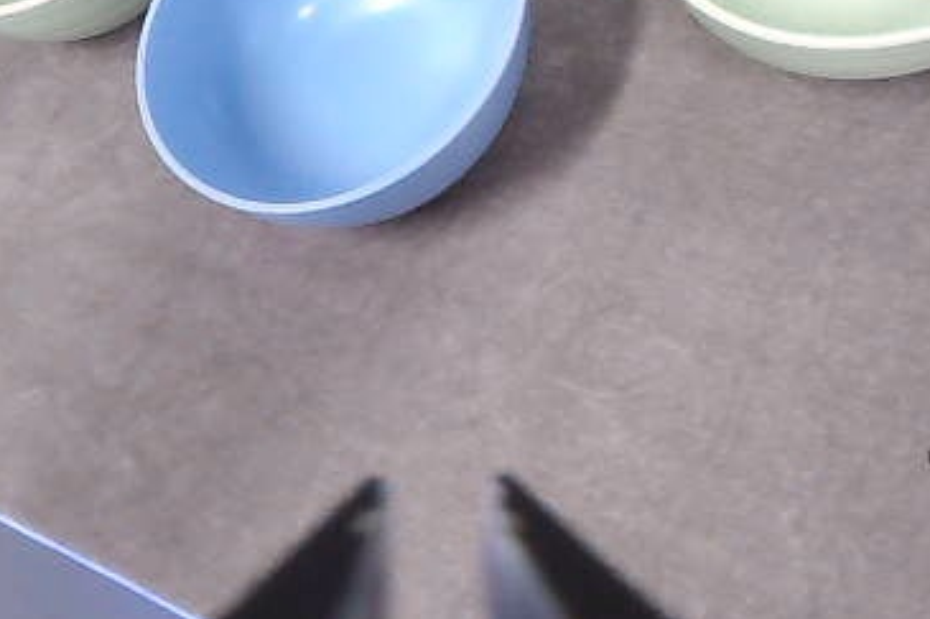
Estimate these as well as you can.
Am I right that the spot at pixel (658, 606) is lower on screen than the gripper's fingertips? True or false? True.
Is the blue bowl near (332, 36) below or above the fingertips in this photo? Above.
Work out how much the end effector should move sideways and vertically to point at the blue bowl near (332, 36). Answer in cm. Left: 4.0 cm / up: 0.4 cm.
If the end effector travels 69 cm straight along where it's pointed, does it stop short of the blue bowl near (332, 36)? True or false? False.
